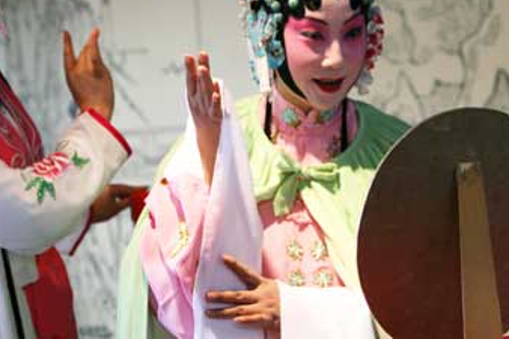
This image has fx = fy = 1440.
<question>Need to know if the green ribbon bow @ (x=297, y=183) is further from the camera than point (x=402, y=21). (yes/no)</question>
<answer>no</answer>
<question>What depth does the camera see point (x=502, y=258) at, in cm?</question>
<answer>194.7 cm</answer>
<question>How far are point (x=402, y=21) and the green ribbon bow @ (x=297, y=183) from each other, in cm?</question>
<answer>95.3 cm</answer>
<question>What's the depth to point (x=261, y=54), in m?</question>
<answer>2.218 m</answer>
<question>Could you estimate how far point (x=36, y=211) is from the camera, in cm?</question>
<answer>226.5 cm</answer>
